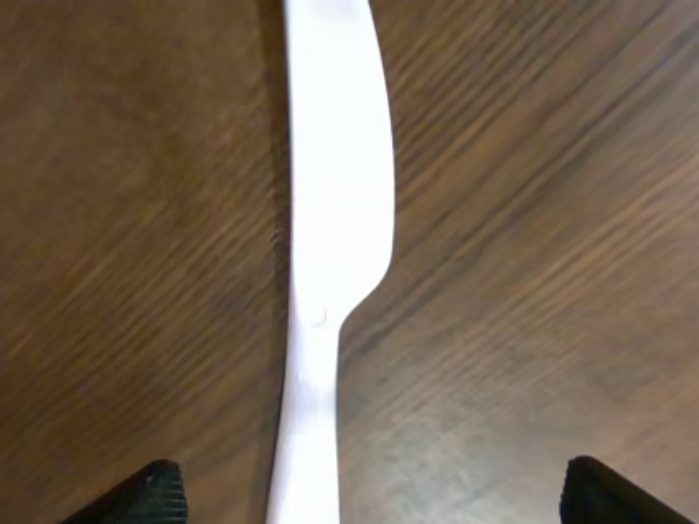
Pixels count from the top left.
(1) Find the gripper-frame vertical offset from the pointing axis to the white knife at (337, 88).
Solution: up: 6.3 cm
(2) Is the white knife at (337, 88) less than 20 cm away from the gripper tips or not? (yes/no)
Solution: yes
